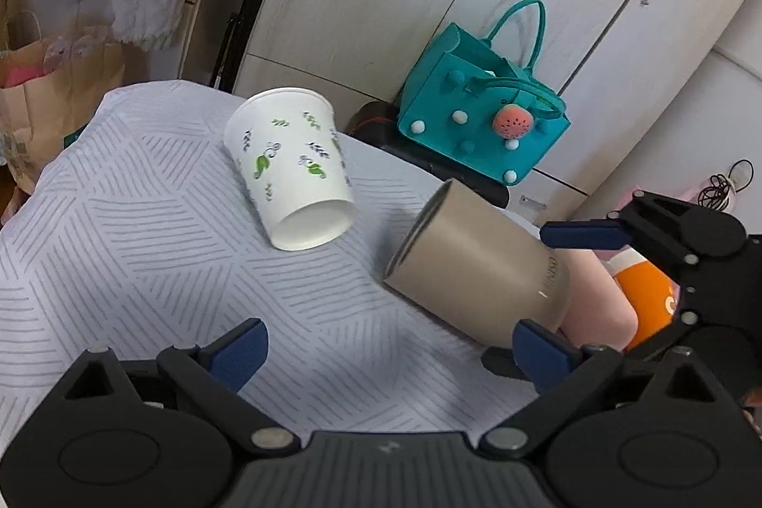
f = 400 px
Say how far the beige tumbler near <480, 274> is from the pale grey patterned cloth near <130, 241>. I'd say 191 mm.
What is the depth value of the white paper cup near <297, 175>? Around 204 mm.
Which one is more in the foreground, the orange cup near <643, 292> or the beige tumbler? The closer one is the beige tumbler.
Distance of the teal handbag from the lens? Approximately 704 mm.
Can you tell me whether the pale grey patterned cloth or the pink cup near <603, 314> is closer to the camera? The pale grey patterned cloth is nearer the lens.
